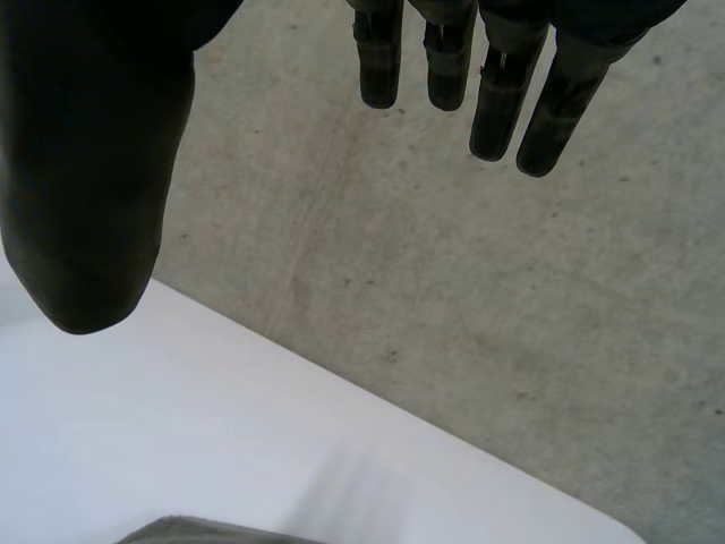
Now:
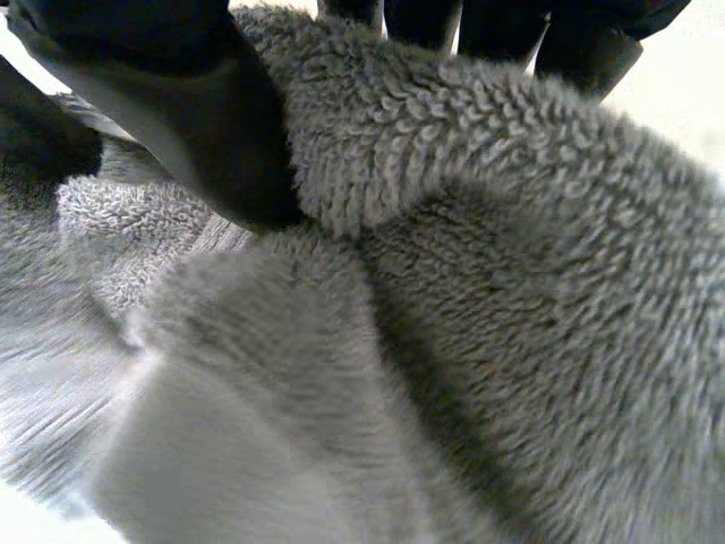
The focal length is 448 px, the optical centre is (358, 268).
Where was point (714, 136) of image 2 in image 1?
[485, 339]
